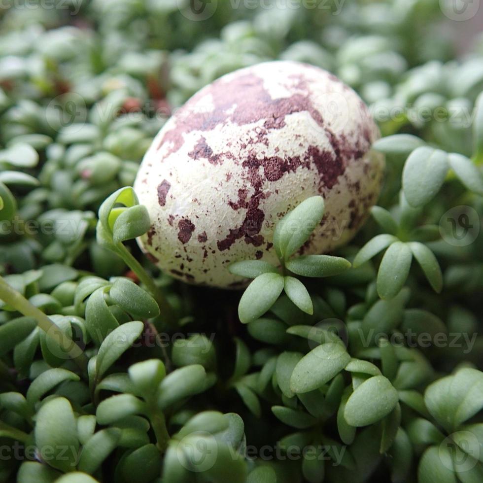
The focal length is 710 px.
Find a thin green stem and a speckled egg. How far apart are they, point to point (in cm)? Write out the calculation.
Thin green stem: pixel (149, 285), depth ≈ 8.3 cm
Speckled egg: pixel (257, 170), depth ≈ 8.0 cm
Difference across the image ≈ 1.8 cm
Depth difference = 8.3 - 8.0 = 0.3 cm
Straight-line distance = sqrt(difference across the image^2 + depth difference^2) = sqrt(1.8^2 + 0.3^2) = 1.8 cm
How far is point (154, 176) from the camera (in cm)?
8.3
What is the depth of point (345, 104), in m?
0.087
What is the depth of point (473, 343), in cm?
9.3
